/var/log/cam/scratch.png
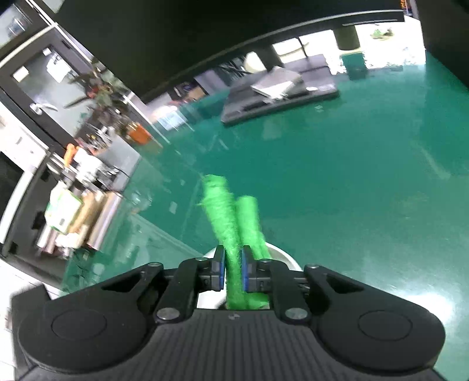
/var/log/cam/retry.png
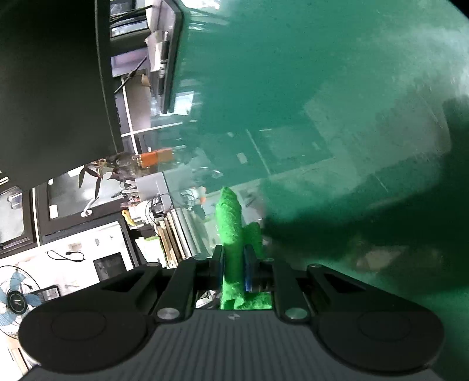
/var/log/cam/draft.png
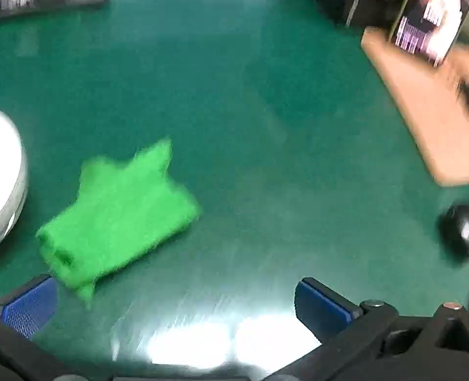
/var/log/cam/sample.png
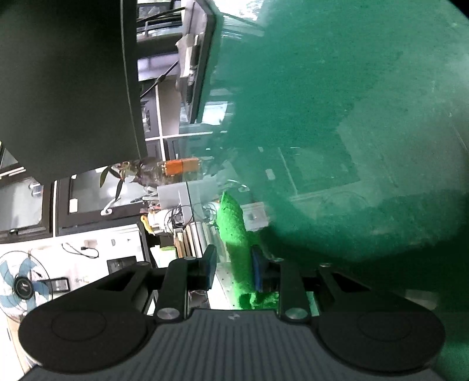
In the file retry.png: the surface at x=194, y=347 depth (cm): 4.4
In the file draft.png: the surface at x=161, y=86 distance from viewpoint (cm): 30.8
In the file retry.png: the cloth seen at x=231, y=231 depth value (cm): 15.0
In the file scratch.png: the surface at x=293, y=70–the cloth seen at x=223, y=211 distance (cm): 37.1
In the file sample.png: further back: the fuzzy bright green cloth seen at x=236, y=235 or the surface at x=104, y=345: fuzzy bright green cloth seen at x=236, y=235
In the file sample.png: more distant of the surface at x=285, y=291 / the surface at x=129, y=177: surface at x=129, y=177
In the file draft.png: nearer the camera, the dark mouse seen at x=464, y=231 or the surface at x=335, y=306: surface at x=335, y=306
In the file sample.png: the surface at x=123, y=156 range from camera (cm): 49.7
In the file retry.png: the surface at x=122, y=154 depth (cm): 75.6
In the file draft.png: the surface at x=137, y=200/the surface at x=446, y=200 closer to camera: surface at x=137, y=200
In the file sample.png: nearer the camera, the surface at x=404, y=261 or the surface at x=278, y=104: surface at x=404, y=261
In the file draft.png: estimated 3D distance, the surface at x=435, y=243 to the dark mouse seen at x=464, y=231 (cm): 2.9
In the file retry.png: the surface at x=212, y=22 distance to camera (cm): 17.2
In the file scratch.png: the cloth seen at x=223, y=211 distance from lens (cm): 15.4
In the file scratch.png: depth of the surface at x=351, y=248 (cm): 18.4
